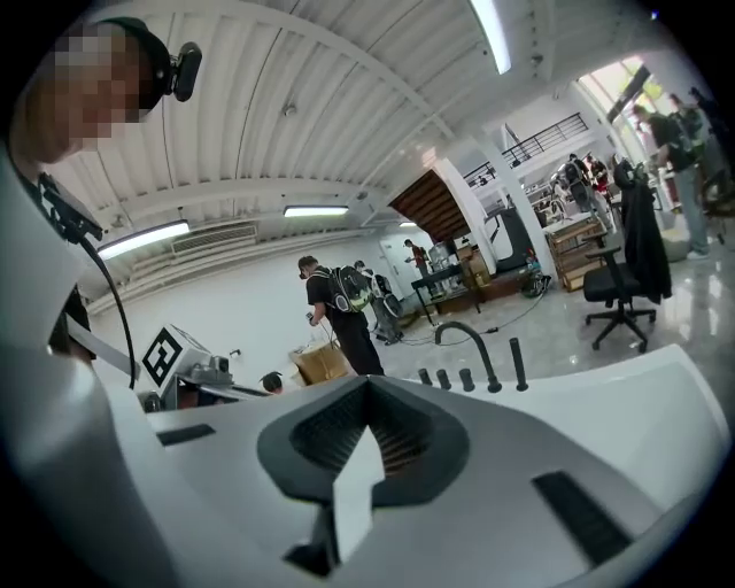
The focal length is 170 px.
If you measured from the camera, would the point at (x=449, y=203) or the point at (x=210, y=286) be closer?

The point at (x=210, y=286).

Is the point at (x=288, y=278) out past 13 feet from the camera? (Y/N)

N.

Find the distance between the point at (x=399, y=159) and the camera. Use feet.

7.2 feet.

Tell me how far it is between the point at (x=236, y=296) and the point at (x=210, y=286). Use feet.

1.3 feet.

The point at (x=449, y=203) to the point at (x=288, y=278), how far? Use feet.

10.7 feet.

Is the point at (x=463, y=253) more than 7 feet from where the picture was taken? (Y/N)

Y.

